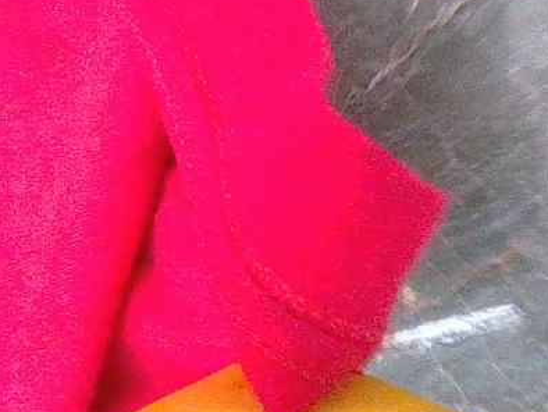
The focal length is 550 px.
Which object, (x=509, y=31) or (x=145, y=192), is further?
(x=145, y=192)

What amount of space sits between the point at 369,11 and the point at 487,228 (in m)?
0.05

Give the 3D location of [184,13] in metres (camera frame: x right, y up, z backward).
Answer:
(-0.018, 0.038, -0.107)

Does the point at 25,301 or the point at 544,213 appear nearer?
the point at 544,213

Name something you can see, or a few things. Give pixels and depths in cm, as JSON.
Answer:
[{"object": "t-shirt", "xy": [10, 125], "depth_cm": 13.2}]

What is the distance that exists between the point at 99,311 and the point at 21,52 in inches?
2.51

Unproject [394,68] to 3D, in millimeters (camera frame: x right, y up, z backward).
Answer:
(25, 29, -112)

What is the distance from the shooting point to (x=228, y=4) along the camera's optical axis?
10.5 cm

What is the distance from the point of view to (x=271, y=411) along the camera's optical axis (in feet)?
0.23

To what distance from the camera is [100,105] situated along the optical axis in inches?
4.81

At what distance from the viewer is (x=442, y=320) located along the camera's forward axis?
0.13 metres

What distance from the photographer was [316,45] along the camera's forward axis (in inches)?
4.21

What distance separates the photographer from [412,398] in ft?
0.24

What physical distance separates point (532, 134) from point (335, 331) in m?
0.06

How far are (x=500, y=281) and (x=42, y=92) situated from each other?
0.372 feet

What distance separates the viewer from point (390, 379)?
13.5cm

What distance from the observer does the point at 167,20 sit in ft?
0.35

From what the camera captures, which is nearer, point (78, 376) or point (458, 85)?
point (458, 85)
